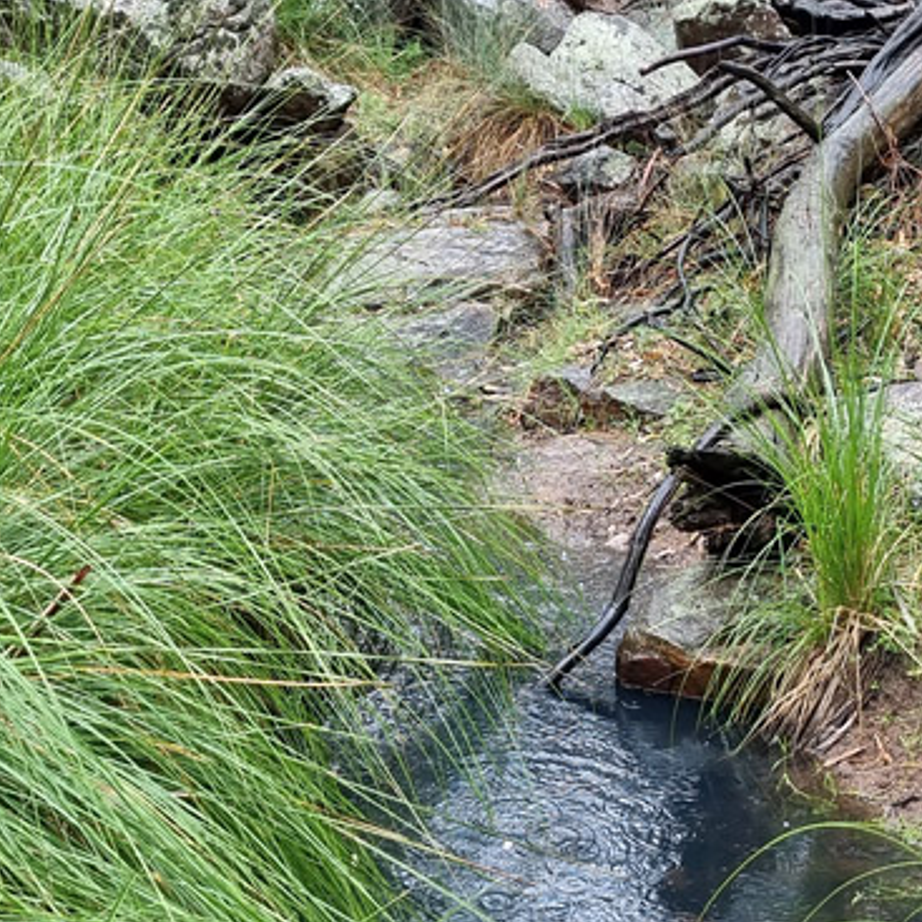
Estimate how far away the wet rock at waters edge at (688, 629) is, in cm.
325.7
